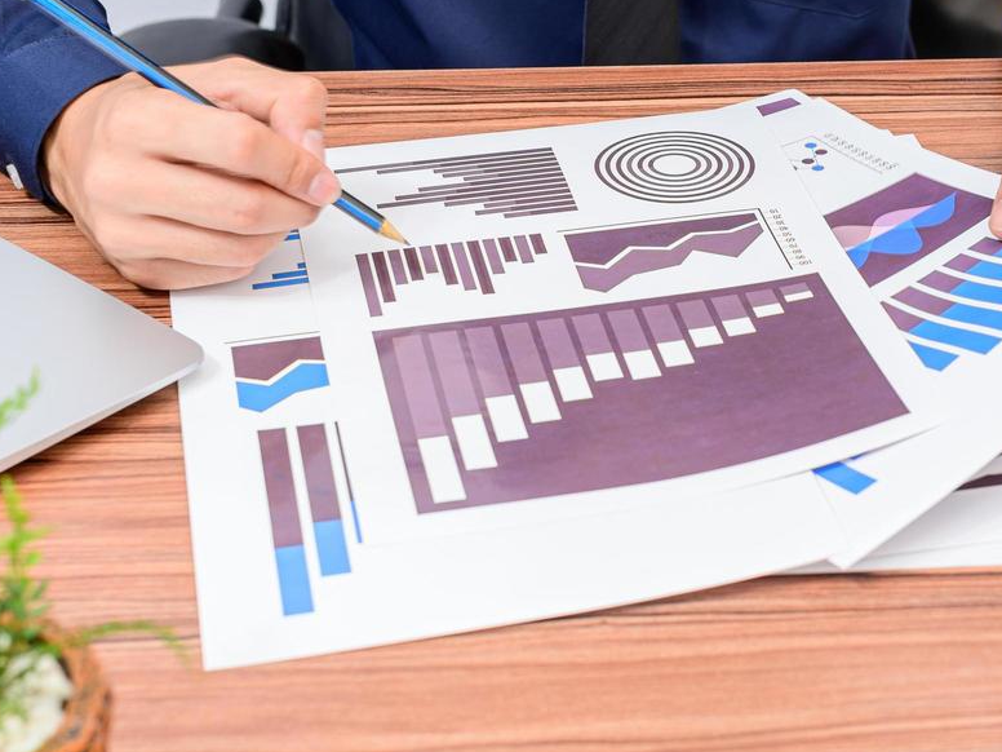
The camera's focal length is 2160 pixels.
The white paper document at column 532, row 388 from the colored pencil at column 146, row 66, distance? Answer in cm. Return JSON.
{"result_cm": 21.7}
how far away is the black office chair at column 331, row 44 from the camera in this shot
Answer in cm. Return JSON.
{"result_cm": 123.3}
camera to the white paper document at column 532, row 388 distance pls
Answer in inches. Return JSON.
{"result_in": 29.0}
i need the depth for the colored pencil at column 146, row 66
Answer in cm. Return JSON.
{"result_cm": 83.0}
